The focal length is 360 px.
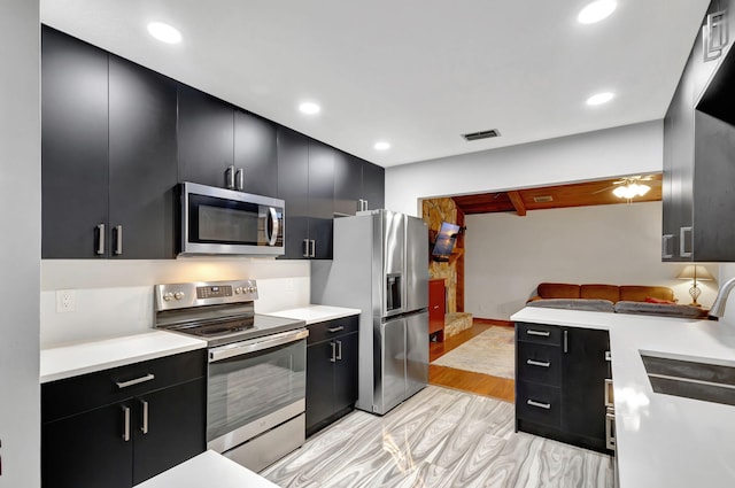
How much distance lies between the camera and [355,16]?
1638 millimetres

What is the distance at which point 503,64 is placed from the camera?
204 cm

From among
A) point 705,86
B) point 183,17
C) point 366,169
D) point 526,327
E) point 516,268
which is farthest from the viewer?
point 516,268

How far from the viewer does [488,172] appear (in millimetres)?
3615

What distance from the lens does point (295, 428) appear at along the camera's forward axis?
8.25 feet

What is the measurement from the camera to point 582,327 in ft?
8.24

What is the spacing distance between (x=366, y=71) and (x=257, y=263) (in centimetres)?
176

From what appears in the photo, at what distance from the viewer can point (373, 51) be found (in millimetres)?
1911

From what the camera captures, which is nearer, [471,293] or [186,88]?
[186,88]

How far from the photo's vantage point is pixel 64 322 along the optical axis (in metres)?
1.96

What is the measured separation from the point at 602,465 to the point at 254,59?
10.9ft

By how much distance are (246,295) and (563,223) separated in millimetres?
6456

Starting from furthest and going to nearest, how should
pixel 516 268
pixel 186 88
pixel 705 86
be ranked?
pixel 516 268, pixel 186 88, pixel 705 86

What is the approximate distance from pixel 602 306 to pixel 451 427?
1.67 metres

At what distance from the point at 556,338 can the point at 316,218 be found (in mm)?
2172

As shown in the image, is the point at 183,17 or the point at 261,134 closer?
the point at 183,17

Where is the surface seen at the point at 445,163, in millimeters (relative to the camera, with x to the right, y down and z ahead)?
(845, -876, 3893)

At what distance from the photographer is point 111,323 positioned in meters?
2.14

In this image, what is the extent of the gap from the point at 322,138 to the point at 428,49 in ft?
5.12

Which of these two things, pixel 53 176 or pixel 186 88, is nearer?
pixel 53 176

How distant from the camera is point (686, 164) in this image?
1762mm

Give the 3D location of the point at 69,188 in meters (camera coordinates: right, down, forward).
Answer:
(-1.47, -0.27, 1.76)

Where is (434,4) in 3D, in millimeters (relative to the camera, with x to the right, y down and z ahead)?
(292, -1042, 1551)
